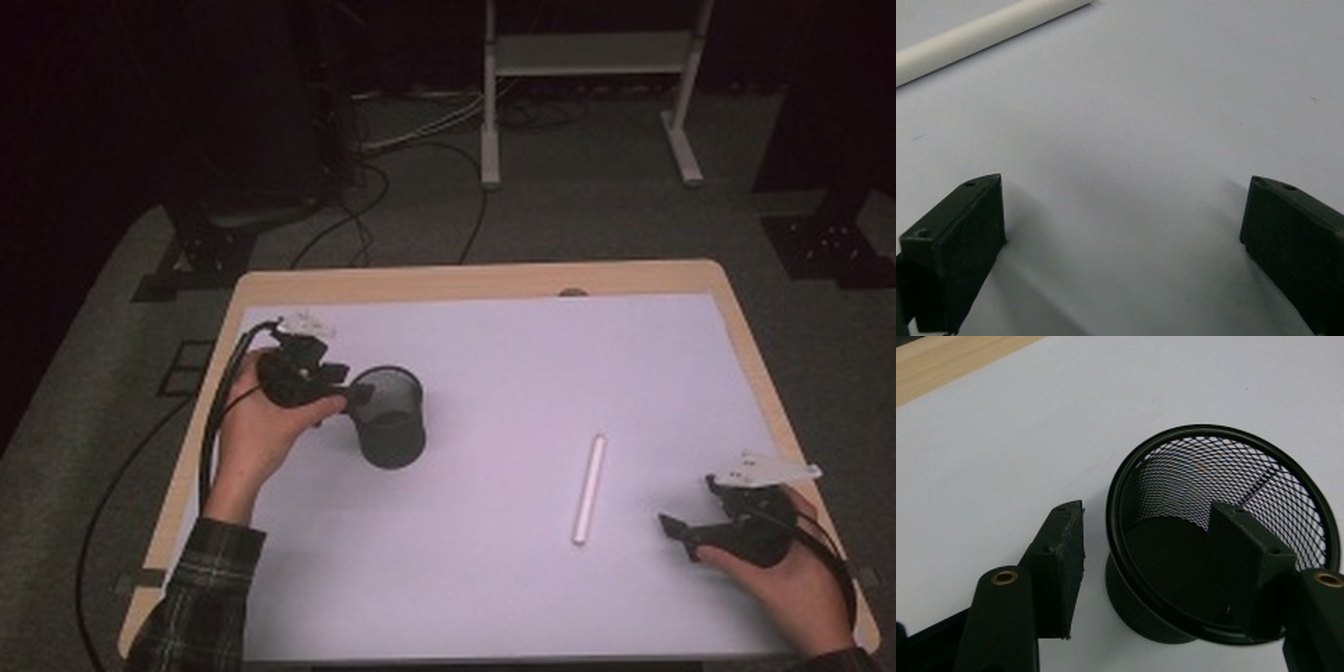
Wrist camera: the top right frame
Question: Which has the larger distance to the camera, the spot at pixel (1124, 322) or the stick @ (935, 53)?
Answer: The stick @ (935, 53) lies farther out.

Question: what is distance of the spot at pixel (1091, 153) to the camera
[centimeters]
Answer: 11.7 cm from the camera.

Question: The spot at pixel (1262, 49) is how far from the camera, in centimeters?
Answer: About 15.1 cm from the camera.

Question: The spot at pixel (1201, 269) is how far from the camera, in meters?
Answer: Roughly 0.099 m.

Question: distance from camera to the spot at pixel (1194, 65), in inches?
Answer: Looks like 5.6 in.

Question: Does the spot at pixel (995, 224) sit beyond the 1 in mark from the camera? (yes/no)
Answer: yes

